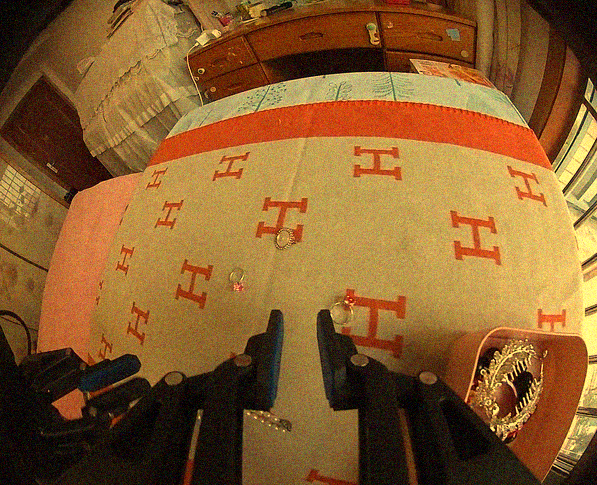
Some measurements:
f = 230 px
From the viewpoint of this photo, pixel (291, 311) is 7in away.
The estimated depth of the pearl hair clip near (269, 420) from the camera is 6in.
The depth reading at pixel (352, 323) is 6in.
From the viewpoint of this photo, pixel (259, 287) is 7in away.
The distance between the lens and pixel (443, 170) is 7in.
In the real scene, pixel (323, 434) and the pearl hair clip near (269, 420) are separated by 2in, point to point.
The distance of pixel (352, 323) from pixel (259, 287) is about 3in.
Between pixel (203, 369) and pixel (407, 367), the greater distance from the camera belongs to pixel (203, 369).
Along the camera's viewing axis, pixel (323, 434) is 5in out.
